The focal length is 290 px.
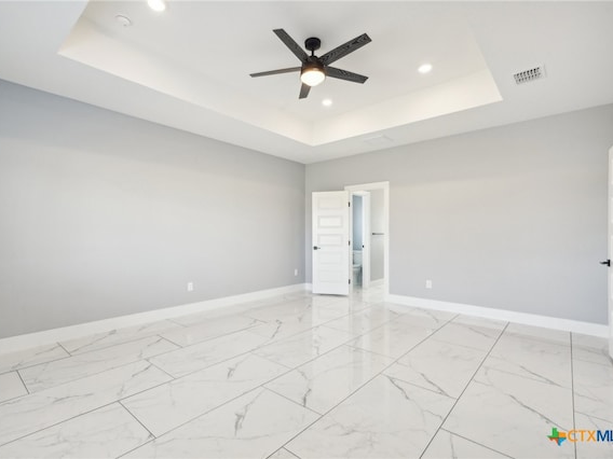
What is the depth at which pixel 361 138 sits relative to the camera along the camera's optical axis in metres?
4.78

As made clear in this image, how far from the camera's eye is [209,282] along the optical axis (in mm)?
4718

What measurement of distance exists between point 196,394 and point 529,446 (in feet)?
7.19

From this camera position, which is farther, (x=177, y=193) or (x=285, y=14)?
(x=177, y=193)

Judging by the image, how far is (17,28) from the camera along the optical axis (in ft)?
7.22

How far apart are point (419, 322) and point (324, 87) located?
11.3ft

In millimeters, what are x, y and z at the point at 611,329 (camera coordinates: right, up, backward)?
(2937, -965, -2968)

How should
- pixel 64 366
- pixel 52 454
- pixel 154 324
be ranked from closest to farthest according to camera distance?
pixel 52 454, pixel 64 366, pixel 154 324

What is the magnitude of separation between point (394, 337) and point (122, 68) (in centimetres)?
417

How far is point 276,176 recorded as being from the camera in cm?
587

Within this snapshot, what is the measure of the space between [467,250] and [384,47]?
123 inches

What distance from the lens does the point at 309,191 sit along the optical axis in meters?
6.50

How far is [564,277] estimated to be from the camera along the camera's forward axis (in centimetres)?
386

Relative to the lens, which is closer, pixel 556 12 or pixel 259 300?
pixel 556 12

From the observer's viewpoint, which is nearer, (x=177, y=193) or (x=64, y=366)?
(x=64, y=366)

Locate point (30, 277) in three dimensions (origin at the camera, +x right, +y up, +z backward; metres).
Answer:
(-2.98, -0.52, -3.05)

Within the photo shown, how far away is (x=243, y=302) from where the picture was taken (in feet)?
16.9

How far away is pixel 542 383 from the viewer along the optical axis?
8.32ft

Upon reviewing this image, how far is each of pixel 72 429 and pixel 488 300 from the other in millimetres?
4845

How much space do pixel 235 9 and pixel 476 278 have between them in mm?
4536

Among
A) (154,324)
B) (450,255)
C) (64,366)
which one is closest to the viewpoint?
(64,366)

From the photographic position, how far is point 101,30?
107 inches

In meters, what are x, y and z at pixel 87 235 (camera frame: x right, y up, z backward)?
(-2.65, -0.07, -3.45)
